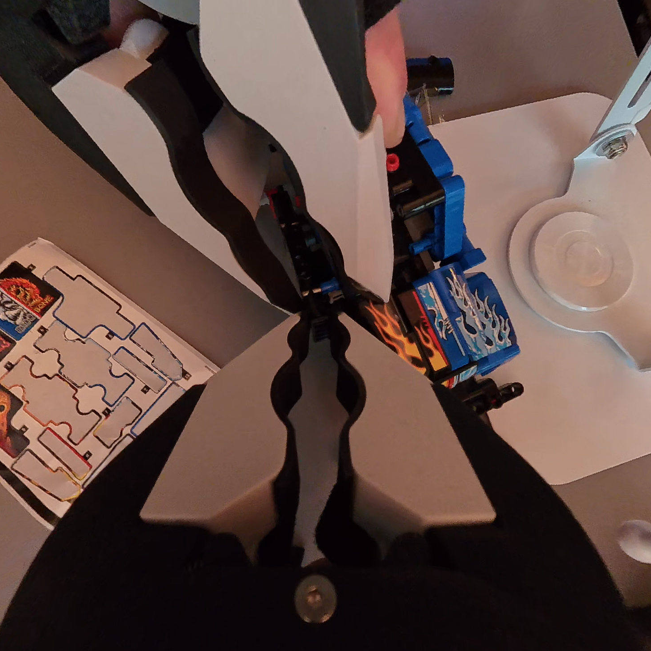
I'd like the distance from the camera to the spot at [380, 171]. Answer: around 98 mm
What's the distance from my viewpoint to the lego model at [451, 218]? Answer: around 138 mm
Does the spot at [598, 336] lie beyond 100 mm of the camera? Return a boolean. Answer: true
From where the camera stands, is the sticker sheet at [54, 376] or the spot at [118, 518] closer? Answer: the spot at [118, 518]
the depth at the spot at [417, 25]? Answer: around 268 mm
